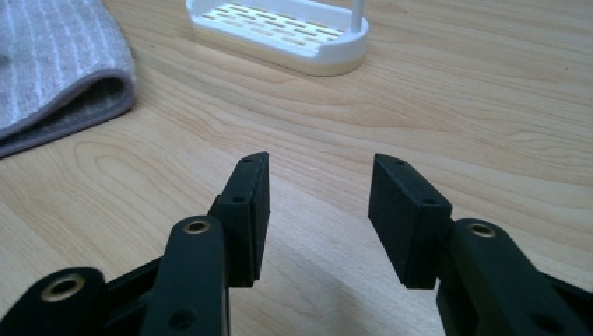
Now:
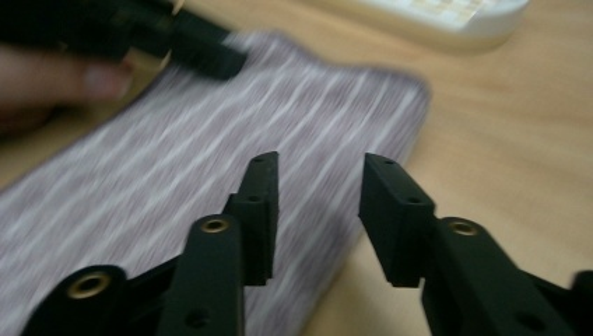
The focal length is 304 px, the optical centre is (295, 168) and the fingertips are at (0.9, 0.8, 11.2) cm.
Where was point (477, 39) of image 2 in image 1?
[329, 64]
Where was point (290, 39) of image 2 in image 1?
[180, 71]
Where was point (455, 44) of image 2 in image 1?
[313, 68]
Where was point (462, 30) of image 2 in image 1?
[315, 56]
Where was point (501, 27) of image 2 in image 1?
[346, 54]
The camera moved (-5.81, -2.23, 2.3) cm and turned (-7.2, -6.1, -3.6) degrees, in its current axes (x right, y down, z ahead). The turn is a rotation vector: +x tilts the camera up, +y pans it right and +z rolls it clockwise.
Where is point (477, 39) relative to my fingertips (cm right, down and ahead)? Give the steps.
In image 1: (329, 64)
Lens distortion: small
Without the rotation = (329, 64) rotated by (7.2, 6.1, 3.6) degrees = (373, 20)
Disparity in x = 373 - 477 = -104 px
Pixels from centre = 373 - 295 = 78 px
Depth = (focal length * move right - pixels from centre * move ahead) / disparity = (304 * (-5.81) - 78 * 2.3) / (-104) = (-1766.24 - 179.4) / (-104) = -1945.64 / (-104) = 18.7 cm
Right of the camera ~ 11.3 cm
Down from the camera ~ -8.1 cm
Offset = (right, down, depth) - fingertips = (11.3, -8.1, 18.7) - (0.9, 0.8, 11.2) = (10.4, -8.9, 7.5) cm
Between the fingers? no
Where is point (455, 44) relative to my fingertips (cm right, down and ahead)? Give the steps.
In image 1: (313, 68)
Lens distortion: small
Without the rotation = (313, 68) rotated by (7.2, 6.1, 3.6) degrees = (356, 24)
Disparity in x = 356 - 455 = -99 px
Pixels from centre = 356 - 295 = 61 px
Depth = (focal length * move right - pixels from centre * move ahead) / disparity = (304 * (-5.81) - 61 * 2.3) / (-99) = (-1766.24 - 140.3) / (-99) = -1906.54 / (-99) = 19.3 cm
Right of the camera = (x - centre x) * depth / focal length = (455 - 295) * 19.3 / 304 = 10.2 cm
Down from the camera = (y - centre y) * depth / focal length = (44 - 168) * 19.3 / 304 = -7.9 cm
Offset = (right, down, depth) - fingertips = (10.2, -7.9, 19.3) - (0.9, 0.8, 11.2) = (9.3, -8.7, 8.1) cm
Between the fingers? no
